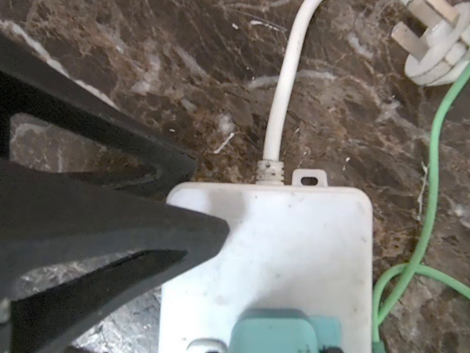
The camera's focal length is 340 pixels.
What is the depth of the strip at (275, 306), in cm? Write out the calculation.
True size ≈ 7.6 cm
Edges: (160, 305), (370, 307)
Size in pixels = √((370 - 160)² + (307 - 305)²) = 210 px
Depth = focal length · true size / size in pixels = 340 · 7.6 / 210 = 12.3 cm
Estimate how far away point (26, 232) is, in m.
0.060
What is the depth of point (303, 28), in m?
0.151
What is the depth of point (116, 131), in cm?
11.0
